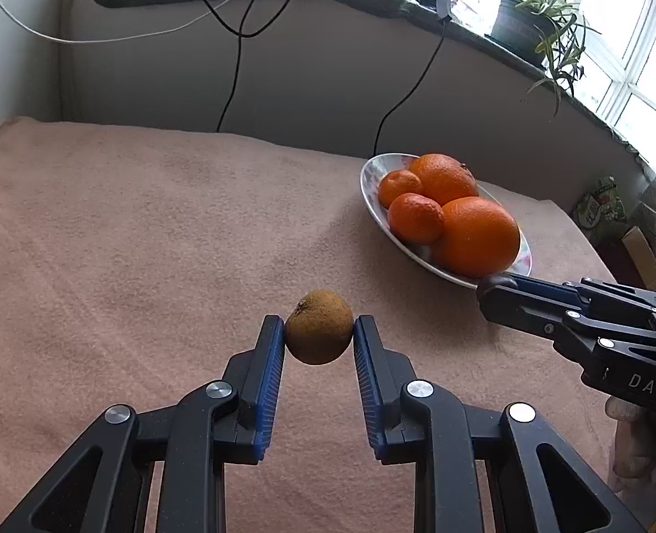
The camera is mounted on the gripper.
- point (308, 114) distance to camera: 0.455 m
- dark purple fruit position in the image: Not in the image
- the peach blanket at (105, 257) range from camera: 0.184 m
